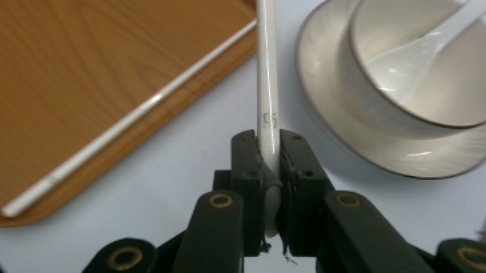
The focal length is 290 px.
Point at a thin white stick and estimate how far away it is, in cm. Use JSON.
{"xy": [43, 187], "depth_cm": 18.8}
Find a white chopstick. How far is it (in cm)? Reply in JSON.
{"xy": [268, 113], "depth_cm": 9.5}
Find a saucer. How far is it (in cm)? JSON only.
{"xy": [438, 157], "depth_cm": 23.2}
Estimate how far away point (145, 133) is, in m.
0.21
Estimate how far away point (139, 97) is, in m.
0.22
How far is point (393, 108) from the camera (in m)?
0.17
